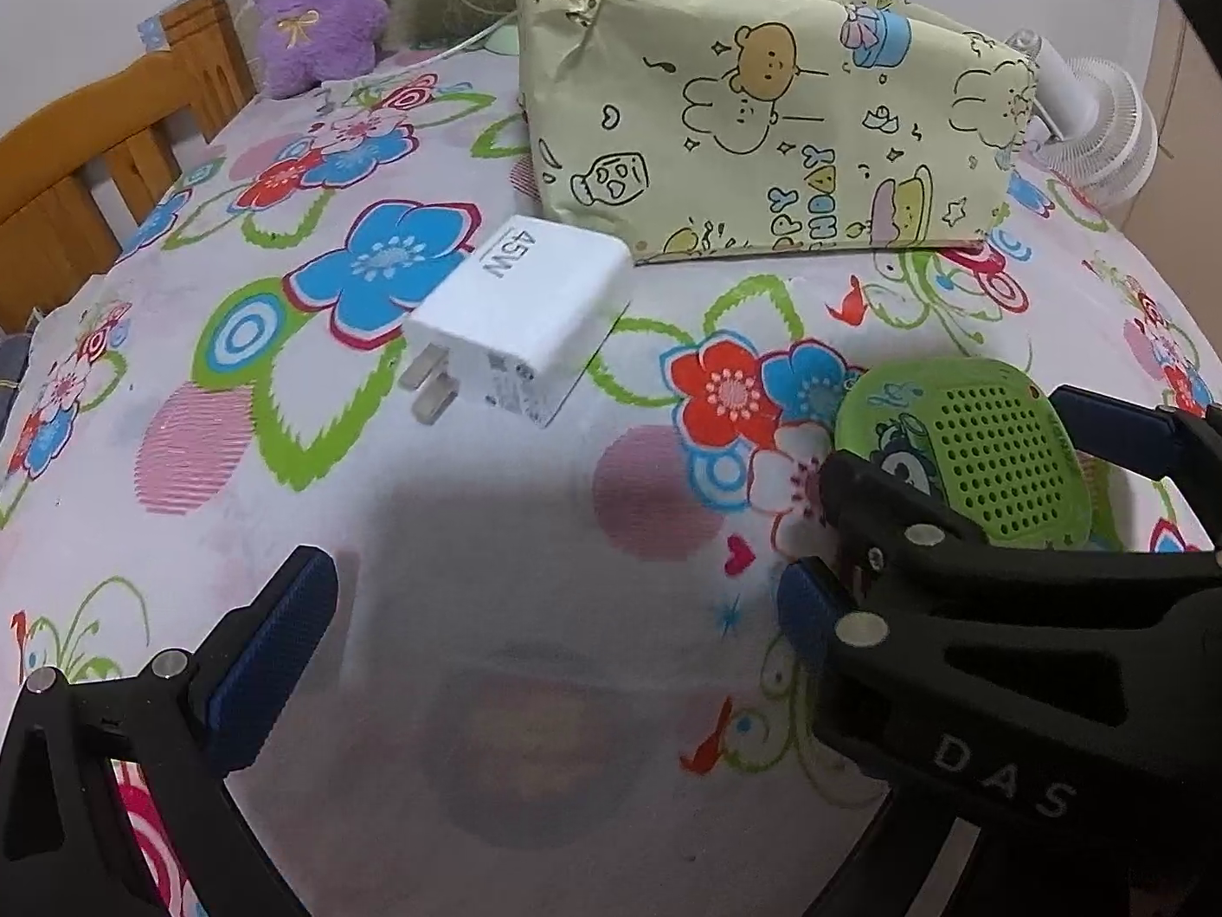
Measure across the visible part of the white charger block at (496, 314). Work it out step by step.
Real size ~ 4.7 cm
Endpoints: (444, 280), (582, 371)
Apparent size = sqrt((582 - 444)**2 + (371 - 280)**2) = 165 px
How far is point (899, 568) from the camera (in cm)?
7.1
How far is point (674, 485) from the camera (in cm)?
13.3
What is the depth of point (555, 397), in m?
0.14
